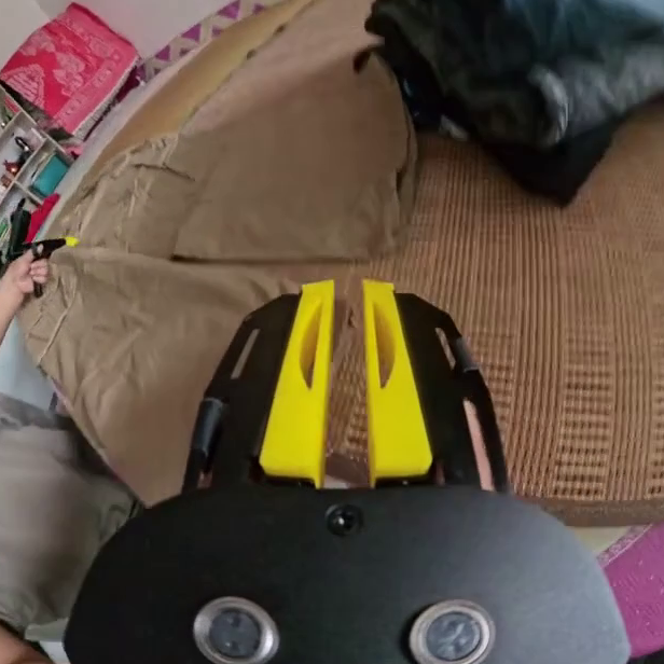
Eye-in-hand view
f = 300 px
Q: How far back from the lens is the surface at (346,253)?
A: Roughly 0.315 meters.
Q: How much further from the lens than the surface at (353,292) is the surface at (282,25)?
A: 0.565 meters farther.
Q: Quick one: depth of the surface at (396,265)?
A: Roughly 0.290 meters from the viewpoint.
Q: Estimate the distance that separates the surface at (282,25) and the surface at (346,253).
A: I'd say 1.329 meters.
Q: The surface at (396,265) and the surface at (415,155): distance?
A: About 0.151 meters, straight-line.
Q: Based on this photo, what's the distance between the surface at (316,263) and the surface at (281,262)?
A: Straight line: 0.049 meters.
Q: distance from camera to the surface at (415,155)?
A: Estimated at 0.316 meters.
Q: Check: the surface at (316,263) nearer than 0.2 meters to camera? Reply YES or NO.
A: NO.
